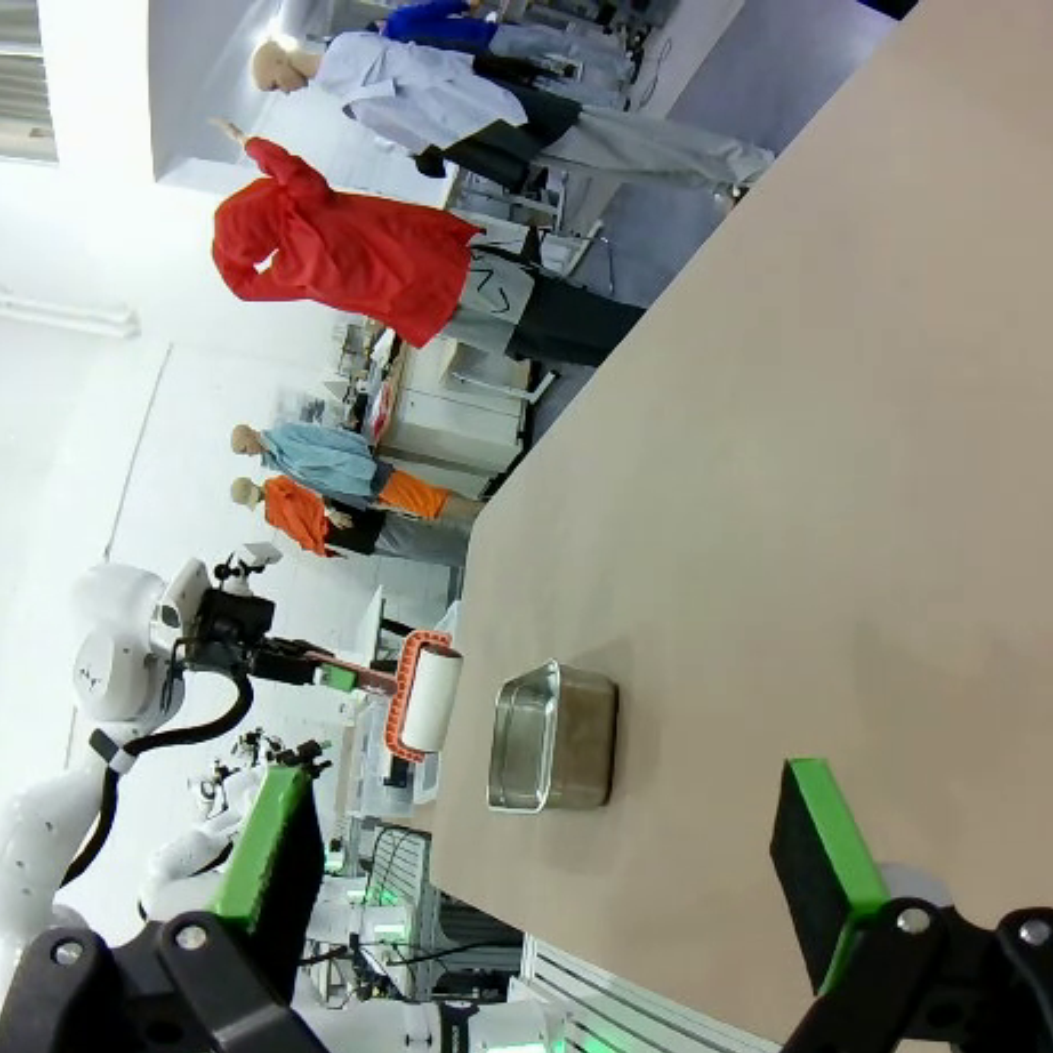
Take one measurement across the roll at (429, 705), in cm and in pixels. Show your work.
Actual span ~ 10.5 cm
Edges: (419, 750), (442, 652)
Apparent span = sqrt((442 - 419)**2 + (750 - 652)**2) = 101 px
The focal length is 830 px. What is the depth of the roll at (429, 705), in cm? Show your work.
Depth = focal length * actual span / apparent span = 830 * 10.5 / 101 = 86.3 cm
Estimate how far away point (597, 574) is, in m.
0.773
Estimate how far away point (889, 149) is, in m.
0.438
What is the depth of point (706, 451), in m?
0.612
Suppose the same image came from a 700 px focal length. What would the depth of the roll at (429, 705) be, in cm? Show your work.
Depth = focal length * actual span / apparent span = 700 * 10.5 / 101 = 72.8 cm
